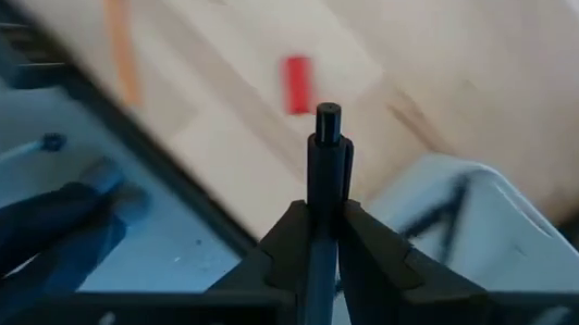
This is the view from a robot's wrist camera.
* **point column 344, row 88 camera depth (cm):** 30
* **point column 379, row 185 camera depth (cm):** 32
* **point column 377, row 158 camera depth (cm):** 31
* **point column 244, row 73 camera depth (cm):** 31
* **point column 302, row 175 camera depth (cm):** 33
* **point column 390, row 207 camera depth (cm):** 30
